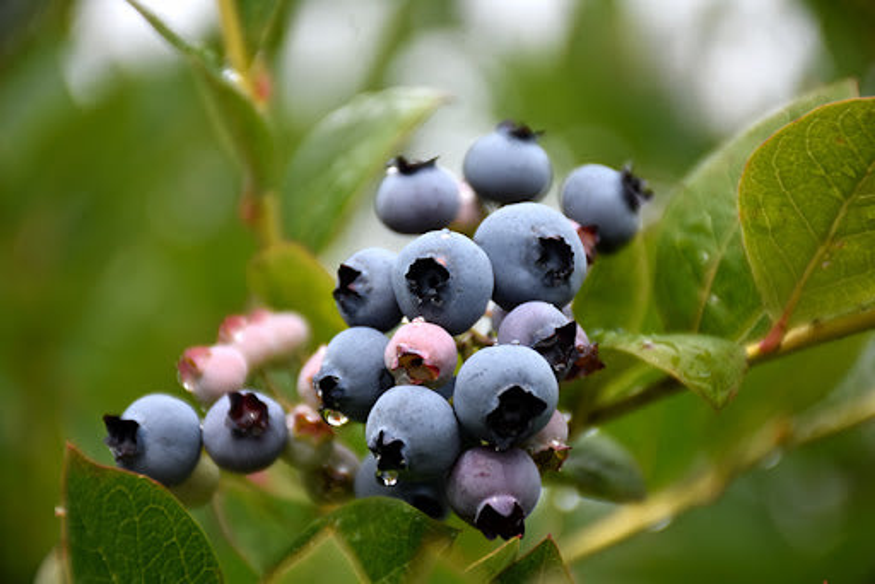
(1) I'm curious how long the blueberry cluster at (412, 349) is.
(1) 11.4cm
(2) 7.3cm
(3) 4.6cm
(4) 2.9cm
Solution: 2
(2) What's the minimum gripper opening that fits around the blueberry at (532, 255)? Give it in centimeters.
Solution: 1.5cm
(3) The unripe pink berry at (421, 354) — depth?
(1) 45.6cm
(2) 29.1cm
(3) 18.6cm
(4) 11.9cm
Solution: 3
